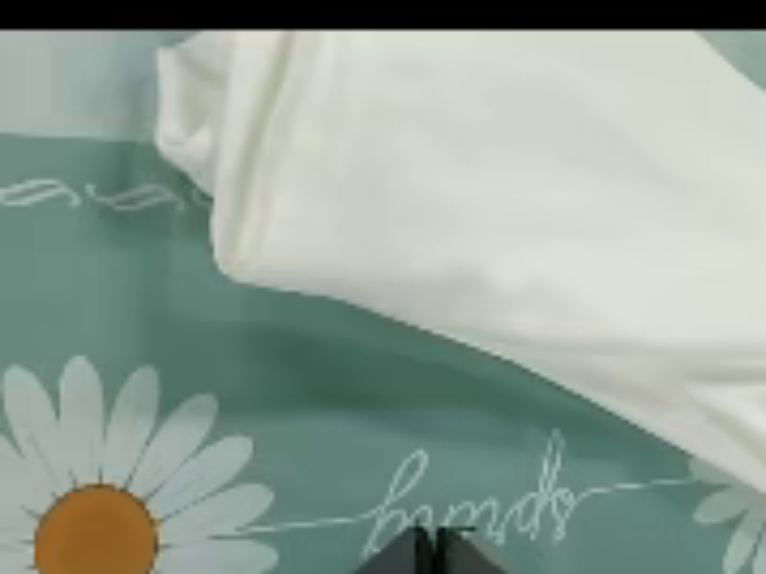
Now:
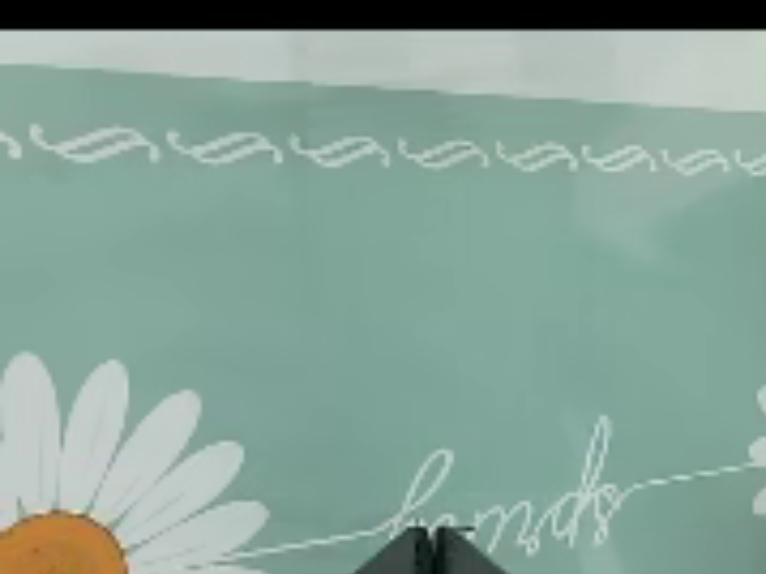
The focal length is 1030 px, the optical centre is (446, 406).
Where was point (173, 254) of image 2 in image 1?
[196, 284]
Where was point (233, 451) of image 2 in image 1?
[243, 444]
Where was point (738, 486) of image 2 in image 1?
[680, 496]
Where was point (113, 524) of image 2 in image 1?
[146, 499]
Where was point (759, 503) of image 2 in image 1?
[701, 512]
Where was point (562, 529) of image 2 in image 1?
[525, 525]
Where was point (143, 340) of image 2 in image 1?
[172, 350]
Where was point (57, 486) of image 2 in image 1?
[102, 464]
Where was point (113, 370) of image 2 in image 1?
[147, 374]
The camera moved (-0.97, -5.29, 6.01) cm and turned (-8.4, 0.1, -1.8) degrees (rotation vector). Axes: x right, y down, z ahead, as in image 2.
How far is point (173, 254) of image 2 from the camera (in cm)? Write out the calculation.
Same point in image 1: (196, 284)
Lens distortion: small
Corrected for the turn = (196, 284) rotated by (8.4, -0.1, 1.8) degrees = (193, 119)
Parallax in y = 119 - 254 = -135 px
Pixels from centre = 119 - 406 = -287 px
Depth = (focal length * move down - pixels from centre * move ahead) / parallax = (1030 * (-5.29) - (-287) * 6.01) / (-135) = (-5448.7 - (-1724.87)) / (-135) = -3723.83 / (-135) = 27.6 cm
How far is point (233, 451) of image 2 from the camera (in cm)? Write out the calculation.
Same point in image 1: (243, 444)
Lens distortion: small
Corrected for the turn = (243, 444) rotated by (8.4, -0.1, 1.8) degrees = (241, 286)
Parallax in y = 286 - 451 = -165 px
Pixels from centre = 286 - 406 = -120 px
Depth = (focal length * move down - pixels from centre * move ahead) / parallax = (1030 * (-5.29) - (-120) * 6.01) / (-165) = (-5448.7 - (-721.2)) / (-165) = -4727.5 / (-165) = 28.7 cm
